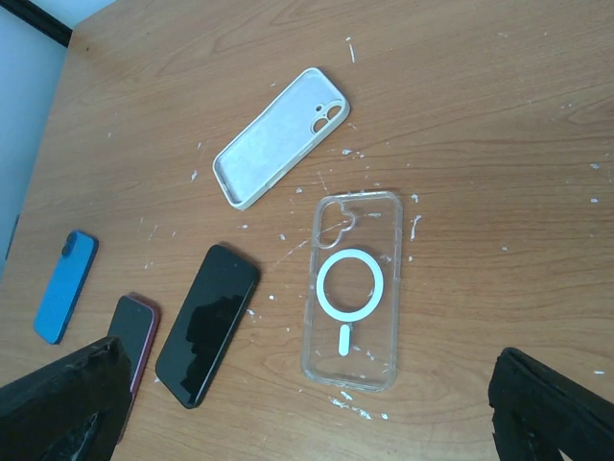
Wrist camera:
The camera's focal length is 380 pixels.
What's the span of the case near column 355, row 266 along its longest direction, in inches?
approx. 6 inches
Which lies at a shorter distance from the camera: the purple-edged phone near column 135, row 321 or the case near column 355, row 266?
the case
